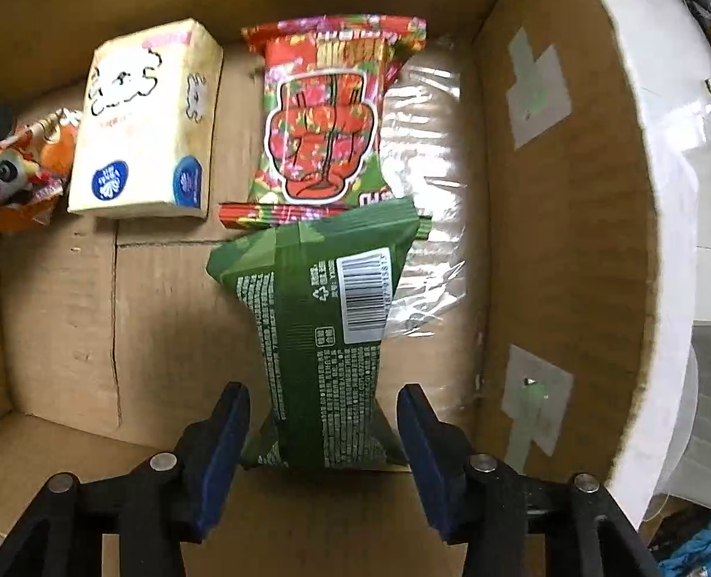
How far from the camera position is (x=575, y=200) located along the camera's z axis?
0.097 metres

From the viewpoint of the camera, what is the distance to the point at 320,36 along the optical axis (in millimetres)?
126

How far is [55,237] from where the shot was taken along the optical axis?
163 mm

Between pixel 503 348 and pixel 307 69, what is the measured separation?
0.142 m

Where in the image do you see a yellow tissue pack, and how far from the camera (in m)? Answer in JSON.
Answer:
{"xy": [148, 118], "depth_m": 0.120}

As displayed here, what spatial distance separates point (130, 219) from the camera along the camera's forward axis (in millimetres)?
165

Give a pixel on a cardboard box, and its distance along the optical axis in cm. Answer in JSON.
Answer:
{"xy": [559, 193], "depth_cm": 10.5}

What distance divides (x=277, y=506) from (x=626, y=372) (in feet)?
0.468

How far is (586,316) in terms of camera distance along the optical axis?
3.68 inches

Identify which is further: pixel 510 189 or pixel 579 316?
pixel 510 189

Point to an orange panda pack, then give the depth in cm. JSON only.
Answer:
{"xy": [24, 174], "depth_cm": 11.5}

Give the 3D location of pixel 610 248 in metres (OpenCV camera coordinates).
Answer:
(0.071, -0.012, 0.082)

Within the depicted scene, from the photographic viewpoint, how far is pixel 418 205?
16.2 centimetres

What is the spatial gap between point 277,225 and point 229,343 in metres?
0.069

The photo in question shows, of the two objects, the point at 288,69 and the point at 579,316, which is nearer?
the point at 579,316

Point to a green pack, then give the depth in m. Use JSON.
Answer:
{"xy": [318, 333], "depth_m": 0.115}

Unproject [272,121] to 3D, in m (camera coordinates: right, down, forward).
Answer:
(-0.032, -0.068, 0.133)

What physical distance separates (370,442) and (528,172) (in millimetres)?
119

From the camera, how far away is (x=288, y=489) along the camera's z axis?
0.494 feet

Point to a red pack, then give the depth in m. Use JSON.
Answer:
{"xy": [330, 123], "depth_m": 0.130}

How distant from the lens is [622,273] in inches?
3.05

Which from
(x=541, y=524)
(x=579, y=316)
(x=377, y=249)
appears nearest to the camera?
(x=541, y=524)
